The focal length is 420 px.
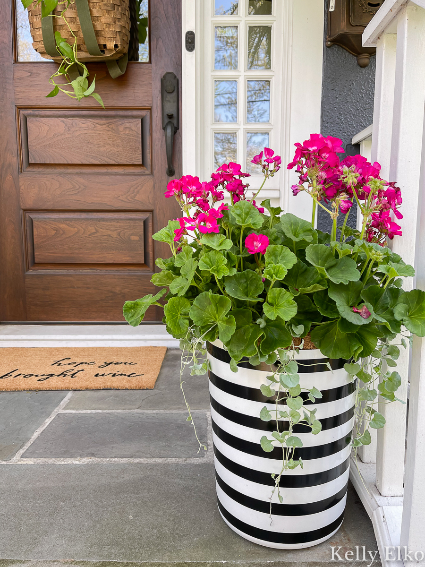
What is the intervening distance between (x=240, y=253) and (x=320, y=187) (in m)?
0.17

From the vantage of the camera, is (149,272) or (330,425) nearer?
(330,425)

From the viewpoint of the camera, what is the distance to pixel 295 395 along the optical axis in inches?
25.1

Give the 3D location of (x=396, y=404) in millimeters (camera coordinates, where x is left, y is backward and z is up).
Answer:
(-356, -818, -233)

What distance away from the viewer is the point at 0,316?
2.10 m

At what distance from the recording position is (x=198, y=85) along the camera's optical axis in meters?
1.86

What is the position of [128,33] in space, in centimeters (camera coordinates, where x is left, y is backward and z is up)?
(36, -180, 106)

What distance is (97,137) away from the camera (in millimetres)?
1992

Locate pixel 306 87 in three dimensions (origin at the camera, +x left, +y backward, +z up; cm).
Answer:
(-40, -183, 85)

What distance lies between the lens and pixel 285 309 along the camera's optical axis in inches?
24.5

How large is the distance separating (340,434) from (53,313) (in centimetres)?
168

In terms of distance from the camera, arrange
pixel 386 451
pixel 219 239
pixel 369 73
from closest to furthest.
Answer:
1. pixel 219 239
2. pixel 386 451
3. pixel 369 73

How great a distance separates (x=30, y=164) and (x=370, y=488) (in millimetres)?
1941

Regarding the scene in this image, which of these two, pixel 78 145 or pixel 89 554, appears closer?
pixel 89 554

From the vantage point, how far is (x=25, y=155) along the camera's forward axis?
6.61 ft

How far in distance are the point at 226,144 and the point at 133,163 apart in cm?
45

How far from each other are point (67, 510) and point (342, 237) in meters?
0.76

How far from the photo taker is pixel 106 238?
2.05 metres

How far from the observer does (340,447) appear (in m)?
0.75

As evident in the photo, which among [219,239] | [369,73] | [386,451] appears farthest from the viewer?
[369,73]

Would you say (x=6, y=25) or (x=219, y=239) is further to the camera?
(x=6, y=25)

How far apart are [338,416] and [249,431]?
0.15 m

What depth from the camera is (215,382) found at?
0.78 meters
